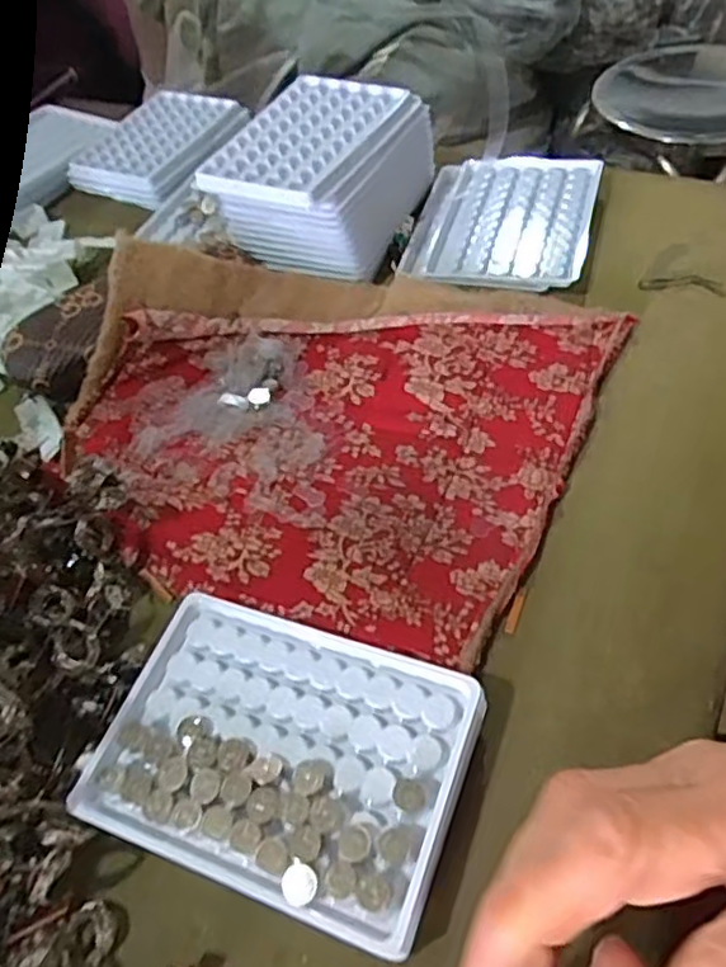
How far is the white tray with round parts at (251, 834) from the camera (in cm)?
27.0
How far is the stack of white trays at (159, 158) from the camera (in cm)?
59.0
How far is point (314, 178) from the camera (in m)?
0.44
